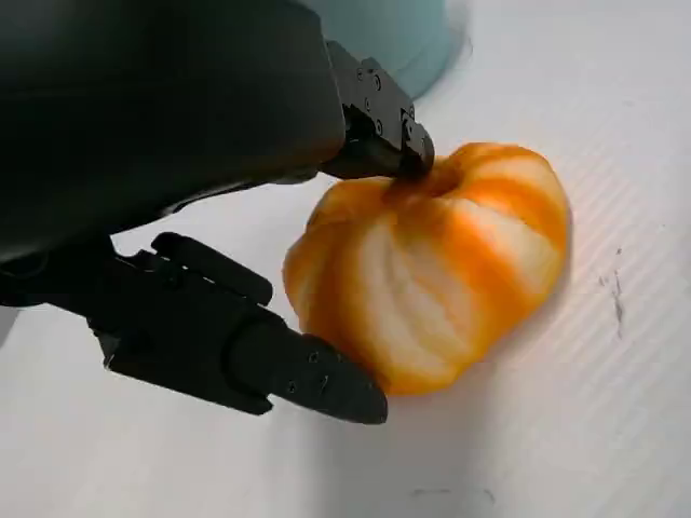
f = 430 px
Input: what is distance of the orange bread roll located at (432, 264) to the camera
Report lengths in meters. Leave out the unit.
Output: 0.126
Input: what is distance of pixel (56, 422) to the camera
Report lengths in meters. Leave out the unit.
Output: 0.290
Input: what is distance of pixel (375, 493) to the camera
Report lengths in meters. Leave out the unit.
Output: 0.144
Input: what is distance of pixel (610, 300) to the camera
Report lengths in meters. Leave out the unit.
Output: 0.129
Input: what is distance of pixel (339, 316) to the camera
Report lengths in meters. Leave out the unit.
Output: 0.130
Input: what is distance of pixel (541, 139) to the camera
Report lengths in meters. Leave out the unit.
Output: 0.170
